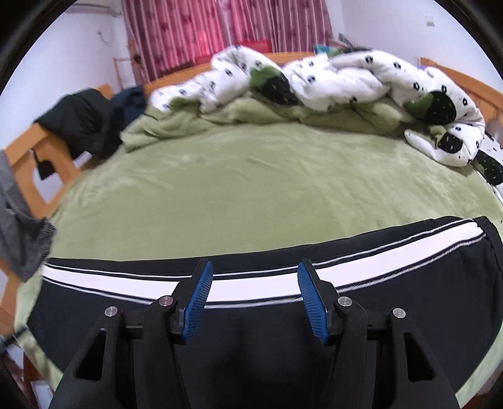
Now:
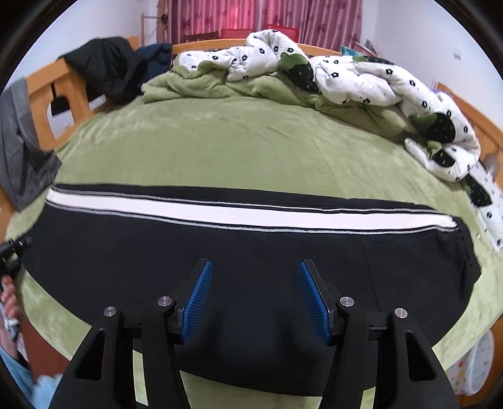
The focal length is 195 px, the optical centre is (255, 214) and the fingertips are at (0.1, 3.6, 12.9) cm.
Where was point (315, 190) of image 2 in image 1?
[306, 235]
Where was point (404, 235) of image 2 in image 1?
[424, 267]
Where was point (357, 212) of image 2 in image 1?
[362, 256]
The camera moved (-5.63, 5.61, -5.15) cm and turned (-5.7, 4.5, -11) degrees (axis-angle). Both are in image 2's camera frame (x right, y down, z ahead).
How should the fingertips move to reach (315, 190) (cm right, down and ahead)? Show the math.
Match in image 1: (306, 235)
Lens distortion: small
With the camera's turn undone = (306, 235) rotated by (5.7, -4.5, 11) degrees = (287, 223)
Shift in y = 223 − 190 = 33 px
Pixels from centre = 223 − 214 = 9 px
Depth = (focal length × move down − pixels from centre × move ahead) ÷ shift = (195 × 5.61 − 9 × (-5.15)) ÷ 33 = (1093.95 − (-46.35)) ÷ 33 = 1140.3 ÷ 33 = 34.6 cm
Right of the camera ≈ 11.2 cm
Down from the camera ≈ -4.4 cm
From the fingertips = (right, down, depth) − fingertips = (11.2, -4.4, 34.6) − (0.1, 3.6, 12.9) = (11.1, -8.0, 21.7) cm
Between the fingers? no
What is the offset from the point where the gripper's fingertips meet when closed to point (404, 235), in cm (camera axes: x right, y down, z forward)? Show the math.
Match in image 1: (424, 267)
Lens distortion: too large to triangulate
Depth ≈ 24.6 cm
Right of the camera ≈ 24.2 cm
Down from the camera ≈ 3.4 cm
From the fingertips = (right, down, depth) − fingertips = (24.2, 3.4, 24.6) − (0.1, 3.6, 12.9) = (24.1, -0.2, 11.7) cm
Between the fingers? no
